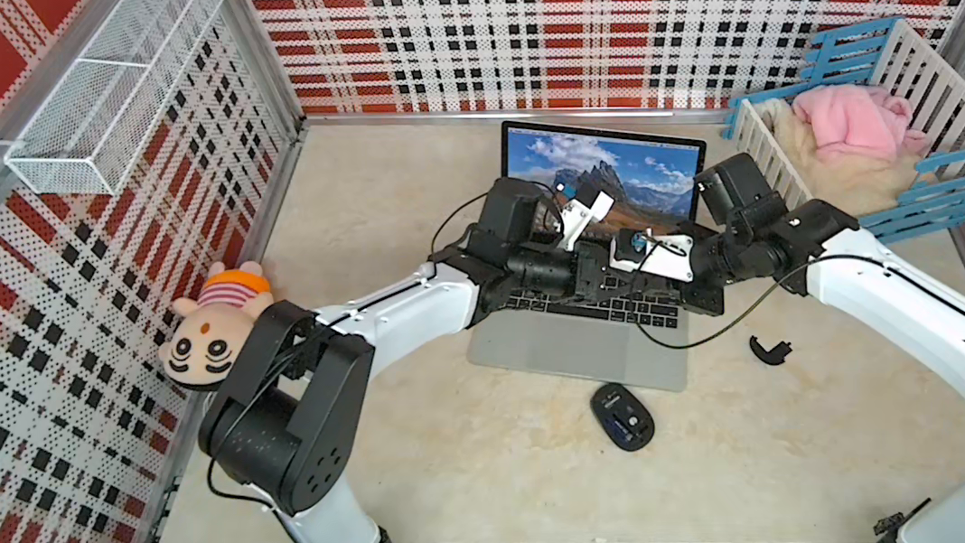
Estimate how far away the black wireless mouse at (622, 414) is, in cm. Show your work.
Endpoints: (595, 387), (649, 442)
Actual span ≈ 9.7 cm
Apparent span = √((649 − 595)² + (442 − 387)²) = 77 px
Focal length ≈ 660 px
Depth = focal length × actual span ÷ apparent span = 660 × 9.7 ÷ 77 = 83.1 cm
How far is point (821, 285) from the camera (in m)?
0.577
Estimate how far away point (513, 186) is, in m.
0.748
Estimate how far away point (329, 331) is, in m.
0.505
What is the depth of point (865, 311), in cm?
55.3
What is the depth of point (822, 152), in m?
1.043
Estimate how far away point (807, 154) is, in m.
1.093
